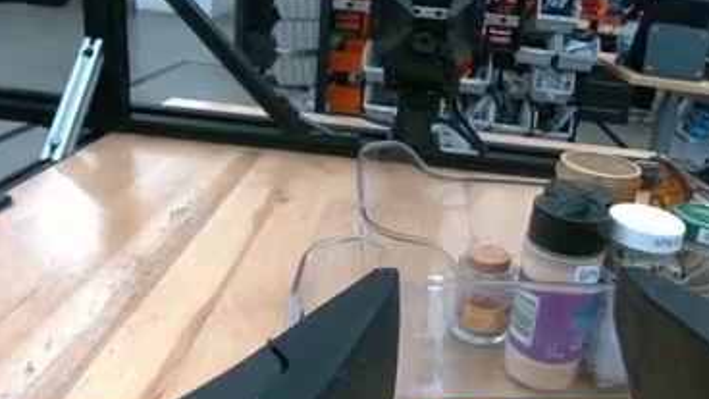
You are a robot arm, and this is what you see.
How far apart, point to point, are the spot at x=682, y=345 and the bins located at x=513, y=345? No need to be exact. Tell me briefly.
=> About 12 inches.
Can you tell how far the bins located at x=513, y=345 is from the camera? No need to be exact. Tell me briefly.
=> The camera is 15 inches from the bins located at x=513, y=345.
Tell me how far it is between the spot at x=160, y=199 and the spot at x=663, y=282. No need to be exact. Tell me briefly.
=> Roughly 22 inches in a straight line.
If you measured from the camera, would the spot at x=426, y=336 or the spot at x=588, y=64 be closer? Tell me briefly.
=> It's the spot at x=426, y=336.
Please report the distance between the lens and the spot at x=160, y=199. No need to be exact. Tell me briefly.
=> About 24 inches.
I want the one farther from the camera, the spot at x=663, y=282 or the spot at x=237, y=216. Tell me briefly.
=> My answer is the spot at x=237, y=216.
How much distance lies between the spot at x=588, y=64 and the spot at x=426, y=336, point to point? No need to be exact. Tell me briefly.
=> 79 inches or so.
